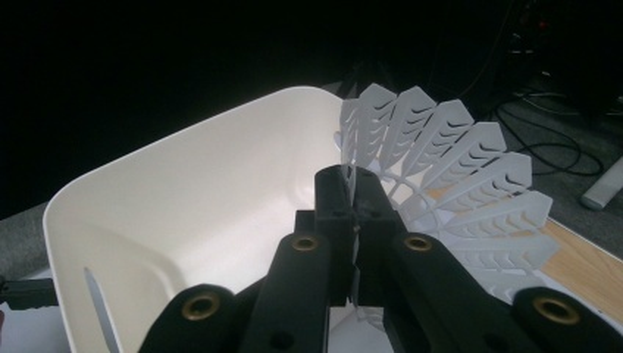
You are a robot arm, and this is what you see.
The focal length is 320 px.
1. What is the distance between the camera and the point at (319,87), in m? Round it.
Close to 1.55 meters.
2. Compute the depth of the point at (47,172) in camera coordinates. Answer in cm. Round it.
Depth: 107 centimeters.
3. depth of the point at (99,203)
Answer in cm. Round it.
Maybe 27 centimeters.
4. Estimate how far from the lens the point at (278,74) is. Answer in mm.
The point at (278,74) sits about 1372 millimeters away.
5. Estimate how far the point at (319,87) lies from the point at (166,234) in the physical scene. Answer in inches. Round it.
My estimate is 52 inches.
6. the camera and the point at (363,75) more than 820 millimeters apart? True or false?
true
